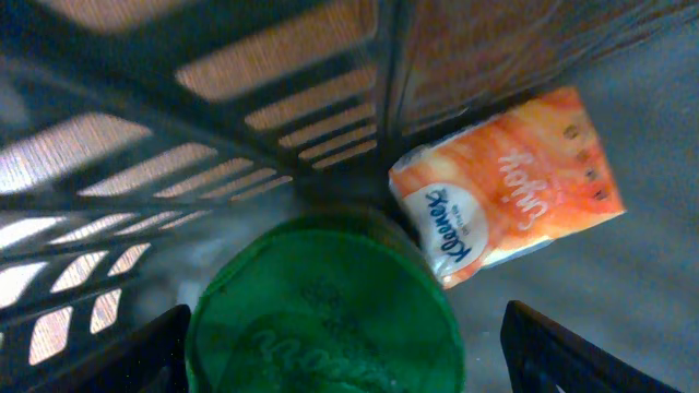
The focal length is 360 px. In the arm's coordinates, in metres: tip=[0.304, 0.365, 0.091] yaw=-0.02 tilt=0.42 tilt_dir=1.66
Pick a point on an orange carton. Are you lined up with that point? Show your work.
Orange carton: at (508, 187)
Where the gripper would land: (346, 322)
Gap right in the picture: about 0.056 m
Gap up in the picture: about 0.037 m
Picture right, in the arm's axes = (cos(yaw), sin(yaw)) = (cos(-0.02), sin(-0.02)) = (1.000, -0.020)
Picture up, in the arm's axes = (-sin(yaw), cos(yaw)) = (0.020, 1.000)
Move = gap right * picture right + gap up * picture up = 0.056 * (1.000, -0.020) + 0.037 * (0.020, 1.000) = (0.057, 0.036) m
Goal = tip + move = (0.304, 0.365) + (0.057, 0.036) = (0.361, 0.401) m
Length of the move = sqrt(0.057^2 + 0.036^2) = 0.067 m
Lined up (within 0.02 m)? 0.067 >= 0.02, so no
